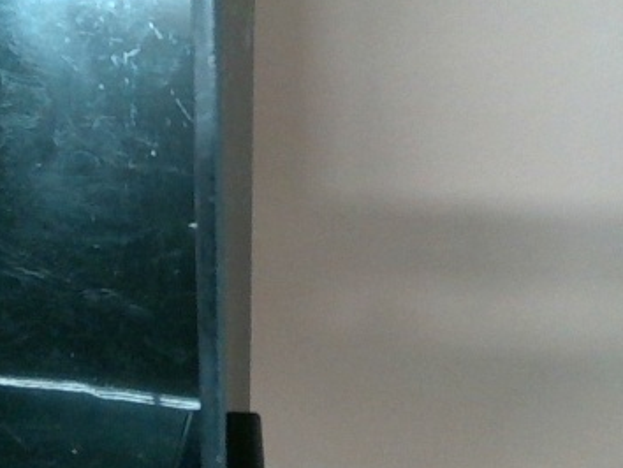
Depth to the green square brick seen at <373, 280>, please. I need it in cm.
No green square brick in view, so I can't say.

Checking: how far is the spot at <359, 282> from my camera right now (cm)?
~30.2 cm

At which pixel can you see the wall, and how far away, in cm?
<412, 99>, 28.8 cm

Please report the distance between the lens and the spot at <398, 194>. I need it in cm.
~29.5 cm

